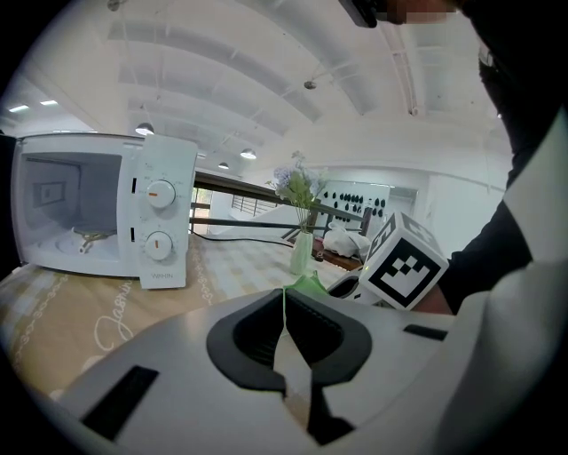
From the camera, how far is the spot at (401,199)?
350 centimeters.

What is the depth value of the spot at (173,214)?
Estimated at 17 centimeters.

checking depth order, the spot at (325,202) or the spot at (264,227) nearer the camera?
The spot at (264,227), I think.

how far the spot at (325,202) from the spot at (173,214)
Around 555 centimeters, point to point.

